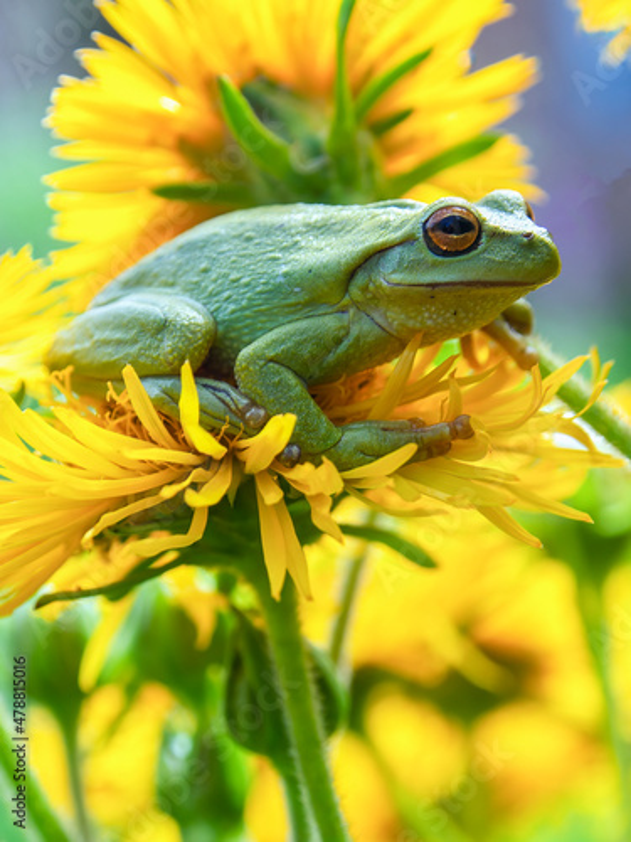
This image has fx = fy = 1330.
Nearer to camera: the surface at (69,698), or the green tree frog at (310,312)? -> green tree frog at (310,312)
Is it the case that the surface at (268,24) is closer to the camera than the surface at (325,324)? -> No.
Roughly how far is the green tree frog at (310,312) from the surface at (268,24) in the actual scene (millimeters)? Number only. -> 39
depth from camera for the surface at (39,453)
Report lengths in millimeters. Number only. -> 114
